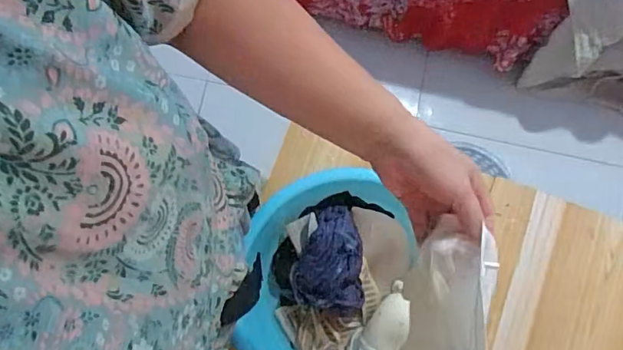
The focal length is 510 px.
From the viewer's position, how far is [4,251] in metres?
0.24

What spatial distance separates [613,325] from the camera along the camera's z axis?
80.4 cm

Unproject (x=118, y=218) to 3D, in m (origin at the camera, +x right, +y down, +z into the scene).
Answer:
(-0.106, 0.024, 0.280)

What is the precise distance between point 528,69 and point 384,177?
1044 mm

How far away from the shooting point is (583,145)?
1.41m

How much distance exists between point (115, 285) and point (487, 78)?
4.213ft

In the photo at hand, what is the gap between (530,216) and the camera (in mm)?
823

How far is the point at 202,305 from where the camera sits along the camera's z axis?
1.265ft

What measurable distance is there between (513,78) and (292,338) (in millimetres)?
964

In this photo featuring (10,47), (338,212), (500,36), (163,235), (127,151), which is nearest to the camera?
(10,47)

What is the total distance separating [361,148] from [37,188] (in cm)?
24.5

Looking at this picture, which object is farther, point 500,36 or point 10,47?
point 500,36

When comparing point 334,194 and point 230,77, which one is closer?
point 230,77

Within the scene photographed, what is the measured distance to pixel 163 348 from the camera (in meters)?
0.34

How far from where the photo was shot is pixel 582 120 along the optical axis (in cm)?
140.2

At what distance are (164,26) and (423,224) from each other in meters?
0.27

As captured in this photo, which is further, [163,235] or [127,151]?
[163,235]

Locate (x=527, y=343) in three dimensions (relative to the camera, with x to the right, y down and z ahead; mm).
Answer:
(344, 268, 809)

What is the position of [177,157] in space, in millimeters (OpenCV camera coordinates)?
(-84, -11, 317)

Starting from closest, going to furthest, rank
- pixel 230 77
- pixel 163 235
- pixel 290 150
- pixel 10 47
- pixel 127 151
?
pixel 10 47
pixel 127 151
pixel 163 235
pixel 230 77
pixel 290 150

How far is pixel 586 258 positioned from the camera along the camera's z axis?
2.695 feet

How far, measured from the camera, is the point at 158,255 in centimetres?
32.2

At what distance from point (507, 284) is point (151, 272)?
64.9 cm
